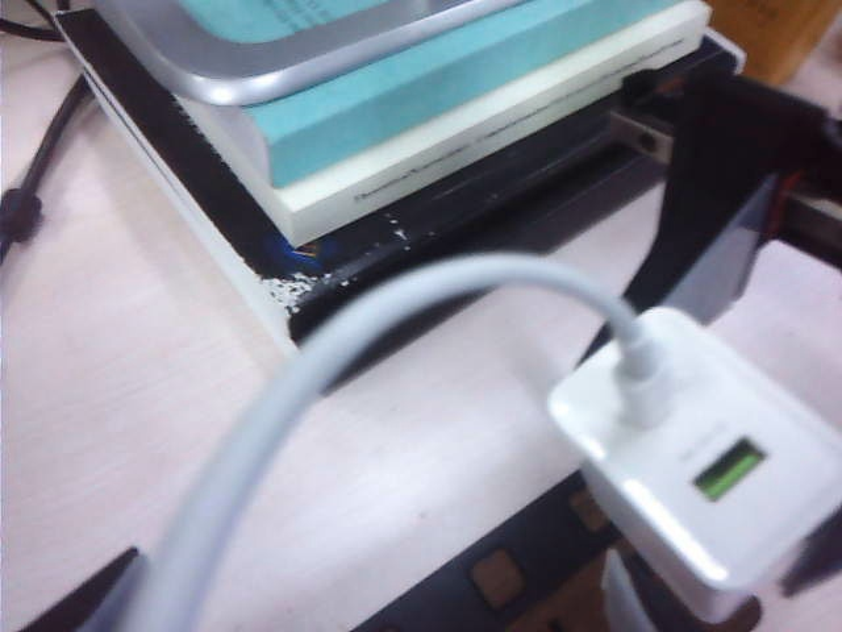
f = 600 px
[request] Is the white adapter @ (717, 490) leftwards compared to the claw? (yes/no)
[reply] No
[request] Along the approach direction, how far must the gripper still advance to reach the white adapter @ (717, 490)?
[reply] 0.006 metres
